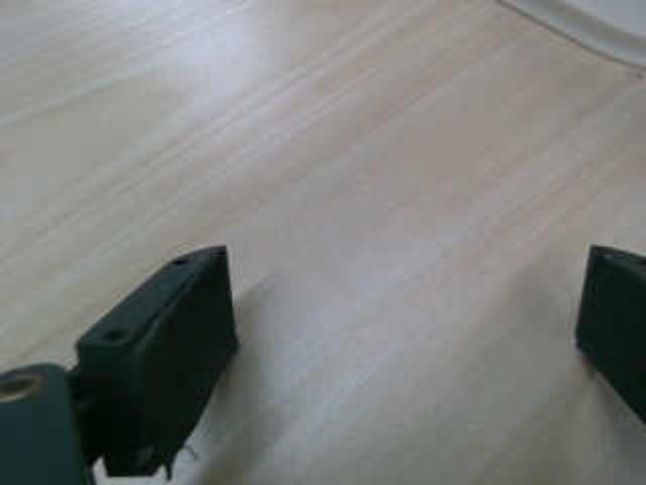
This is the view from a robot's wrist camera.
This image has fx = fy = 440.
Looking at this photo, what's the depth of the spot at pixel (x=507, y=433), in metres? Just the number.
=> 0.094
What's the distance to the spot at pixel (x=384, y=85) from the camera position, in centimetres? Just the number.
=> 14.4
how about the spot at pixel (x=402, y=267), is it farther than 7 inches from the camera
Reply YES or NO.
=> NO.
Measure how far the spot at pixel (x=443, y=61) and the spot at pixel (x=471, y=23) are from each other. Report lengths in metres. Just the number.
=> 0.023
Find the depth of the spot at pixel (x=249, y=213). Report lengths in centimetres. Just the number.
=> 12.6
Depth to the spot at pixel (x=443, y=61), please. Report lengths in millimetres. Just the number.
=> 147
